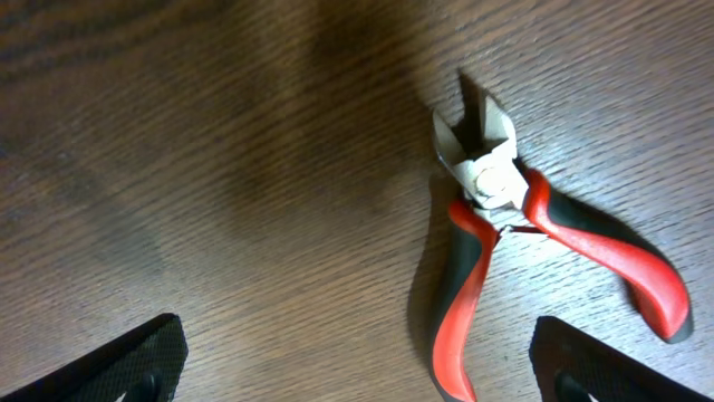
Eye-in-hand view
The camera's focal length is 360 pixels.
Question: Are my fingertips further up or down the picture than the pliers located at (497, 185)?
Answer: Down.

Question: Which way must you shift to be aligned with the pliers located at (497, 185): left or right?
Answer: Right.

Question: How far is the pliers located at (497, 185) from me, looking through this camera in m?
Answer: 0.089 meters.

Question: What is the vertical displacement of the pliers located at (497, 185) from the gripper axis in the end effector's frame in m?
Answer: 0.037 meters up.

